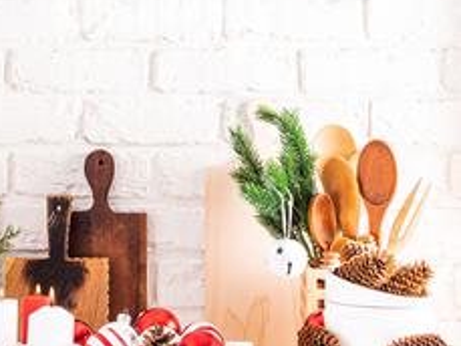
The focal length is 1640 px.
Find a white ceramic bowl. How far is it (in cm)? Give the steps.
Position in the image: (373, 318)
Edges: (325, 312), (435, 326)
Size in pixels = sqrt((435 - 325)**2 + (326 - 312)**2) = 111 px
True size ~ 14.9 cm
Depth = focal length * true size / size in pixels = 1640 * 14.9 / 111 = 220.1 cm
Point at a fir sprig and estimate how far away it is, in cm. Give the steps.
Position in the image: (278, 176)
Edges: (262, 105), (311, 258)
Size in pixels = sqrt((311 - 262)**2 + (258 - 105)**2) = 161 px
True size ~ 23.3 cm
Depth = focal length * true size / size in pixels = 1640 * 23.3 / 161 = 237.3 cm
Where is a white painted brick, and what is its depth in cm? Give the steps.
Position in the image: (224, 71)
Edges: (154, 71), (294, 71)
Size in pixels = 294 - 154 = 140 px
True size ~ 22.2 cm
Depth = focal length * true size / size in pixels = 1640 * 22.2 / 140 = 260.1 cm
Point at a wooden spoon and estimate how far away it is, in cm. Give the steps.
Position in the image: (377, 182)
Edges: (377, 141), (377, 242)
Size in pixels = 242 - 141 = 101 px
True size ~ 14.4 cm
Depth = focal length * true size / size in pixels = 1640 * 14.4 / 101 = 233.8 cm
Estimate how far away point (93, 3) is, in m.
2.606
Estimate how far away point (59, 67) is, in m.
2.595
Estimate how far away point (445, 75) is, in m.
2.565
